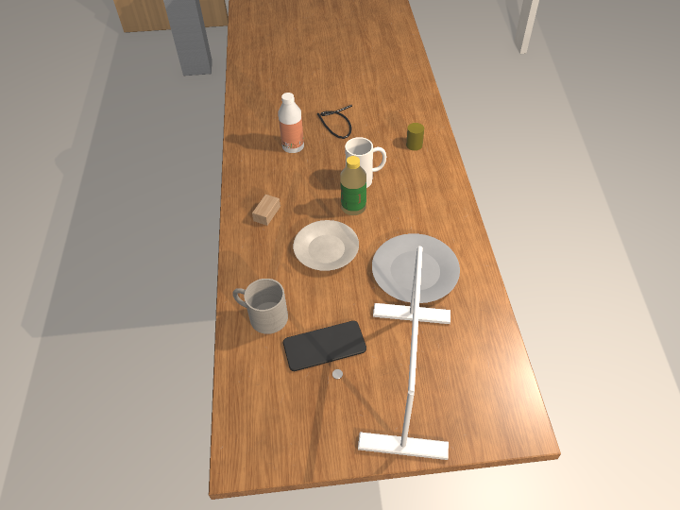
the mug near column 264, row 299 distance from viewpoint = 127 centimetres
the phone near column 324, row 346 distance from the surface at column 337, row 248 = 26 centimetres
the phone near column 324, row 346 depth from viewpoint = 121 centimetres
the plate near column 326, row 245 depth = 138 centimetres
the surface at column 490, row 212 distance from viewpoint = 237 centimetres
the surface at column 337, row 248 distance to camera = 137 centimetres
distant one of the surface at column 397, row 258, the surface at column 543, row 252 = the surface at column 543, row 252
